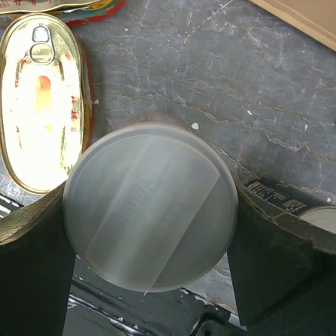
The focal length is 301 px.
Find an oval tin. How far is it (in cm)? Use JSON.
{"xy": [41, 101], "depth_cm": 24.6}
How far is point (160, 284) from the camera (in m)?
0.117
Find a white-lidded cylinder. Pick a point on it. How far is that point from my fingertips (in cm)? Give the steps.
Where the fingertips would meet: pixel (151, 186), depth ≈ 14.9 cm
White-lidded cylinder: pixel (150, 210), depth ≈ 11.2 cm
Forward = object depth - fingertip depth = 11.2 - 14.9 = -3.7 cm
Right of the fingertips ≈ 0.0 cm
Down from the fingertips ≈ 0.5 cm
Straight-line distance = √(forward² + right² + down²) = √((-3.7)² + 0.0² + 0.5²) = 3.7 cm
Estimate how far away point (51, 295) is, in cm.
10.3
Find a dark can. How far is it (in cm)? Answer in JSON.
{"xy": [290, 196], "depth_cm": 23.0}
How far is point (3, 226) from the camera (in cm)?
8.7
